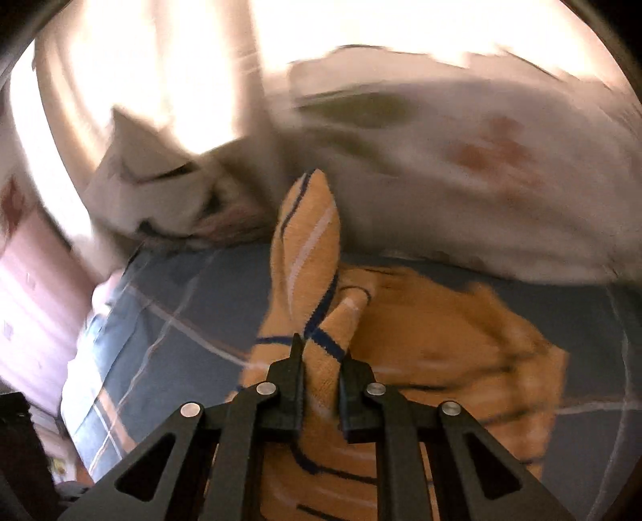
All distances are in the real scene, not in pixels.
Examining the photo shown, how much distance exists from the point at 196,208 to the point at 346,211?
198mm

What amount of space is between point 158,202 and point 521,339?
42.9 centimetres

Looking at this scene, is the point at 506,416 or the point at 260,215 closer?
the point at 506,416

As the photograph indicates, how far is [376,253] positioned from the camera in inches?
12.40

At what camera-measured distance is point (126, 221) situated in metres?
0.319

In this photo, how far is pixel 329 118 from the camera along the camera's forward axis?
0.571 ft

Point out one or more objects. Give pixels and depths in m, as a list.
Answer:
- white blanket [502,209]: 0.163 m
- bedsheet [181,305]: 0.344 m
- garment [309,249]: 0.120 m

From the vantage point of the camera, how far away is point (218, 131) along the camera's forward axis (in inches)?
10.67

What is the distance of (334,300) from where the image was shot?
0.119 meters

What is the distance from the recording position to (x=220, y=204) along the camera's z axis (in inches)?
12.32

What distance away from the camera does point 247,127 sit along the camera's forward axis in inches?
9.93

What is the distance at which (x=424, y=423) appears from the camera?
6.4cm

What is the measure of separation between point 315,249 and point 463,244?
0.180m

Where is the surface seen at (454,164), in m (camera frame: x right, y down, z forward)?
(0.106, -0.087, 0.158)

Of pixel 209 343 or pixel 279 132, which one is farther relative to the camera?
pixel 209 343

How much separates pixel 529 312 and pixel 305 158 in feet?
1.011

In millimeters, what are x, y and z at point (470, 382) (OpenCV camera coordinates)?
(119, 82, 154)

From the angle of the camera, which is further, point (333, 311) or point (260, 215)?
point (260, 215)
